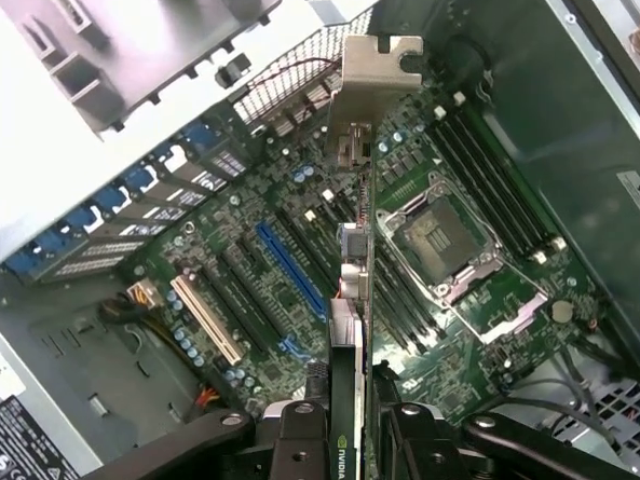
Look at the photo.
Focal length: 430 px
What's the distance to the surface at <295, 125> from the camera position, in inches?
13.6 inches
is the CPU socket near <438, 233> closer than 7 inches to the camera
No
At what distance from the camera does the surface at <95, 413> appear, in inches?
9.3 inches
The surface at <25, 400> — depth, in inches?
8.5 inches
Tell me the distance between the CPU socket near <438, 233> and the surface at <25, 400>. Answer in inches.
11.9 inches
